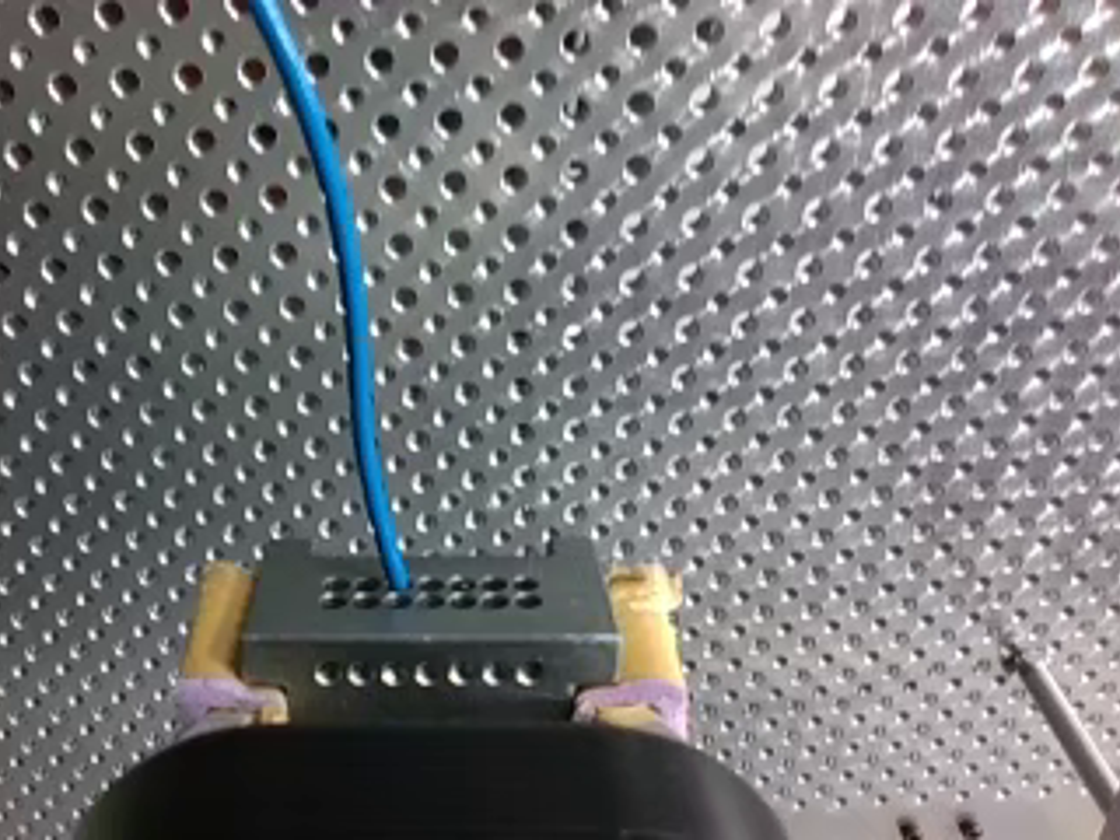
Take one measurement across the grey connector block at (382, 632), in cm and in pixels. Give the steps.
Actual span ≈ 3.9 cm
Edges: (242, 634), (613, 629)
Span in the image = √((613 − 242)² + (634 − 629)²) = 371 px
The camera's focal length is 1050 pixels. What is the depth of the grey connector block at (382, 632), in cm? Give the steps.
Depth = focal length × actual span ÷ span in the image = 1050 × 3.9 ÷ 371 = 11.0 cm
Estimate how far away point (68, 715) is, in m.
0.49
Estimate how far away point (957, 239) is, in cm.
35.8
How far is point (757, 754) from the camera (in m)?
0.51
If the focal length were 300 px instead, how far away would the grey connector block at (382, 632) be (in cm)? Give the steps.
Depth = focal length × actual span ÷ span in the image = 300 × 3.9 ÷ 371 = 3.2 cm
